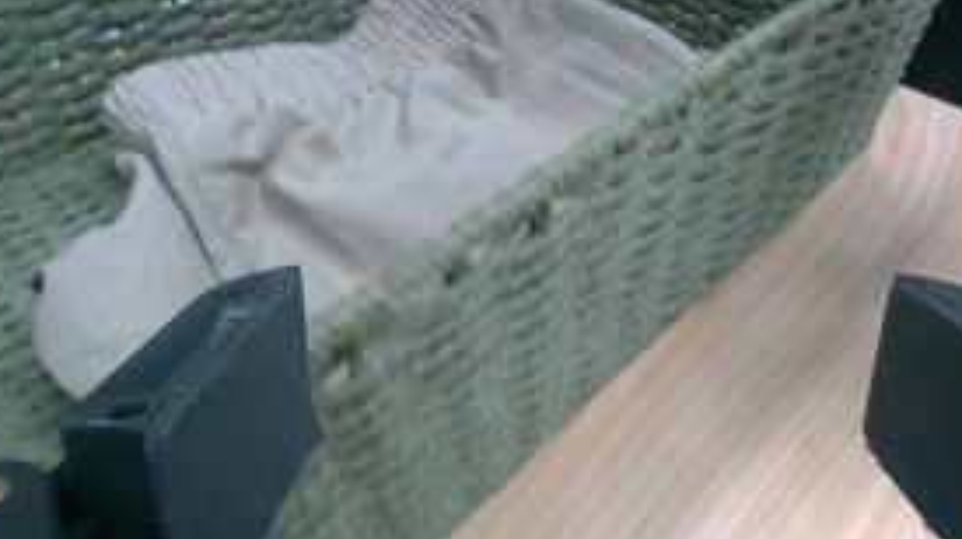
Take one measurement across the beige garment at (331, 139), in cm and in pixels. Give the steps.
Real size ≈ 25.0 cm
Opposite edges: (45, 278), (606, 7)
Size in pixels = sqrt((606 - 45)^2 + (278 - 7)^2) = 623 px
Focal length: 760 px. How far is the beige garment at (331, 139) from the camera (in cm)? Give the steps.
Distance from the camera = focal length * real size / size in pixels = 760 * 25.0 / 623 = 30.5 cm
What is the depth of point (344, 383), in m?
0.143
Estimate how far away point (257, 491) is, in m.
0.081
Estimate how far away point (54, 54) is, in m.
0.315
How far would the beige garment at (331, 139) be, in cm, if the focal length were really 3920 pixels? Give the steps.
Distance from the camera = focal length * real size / size in pixels = 3920 * 25.0 / 623 = 157.3 cm
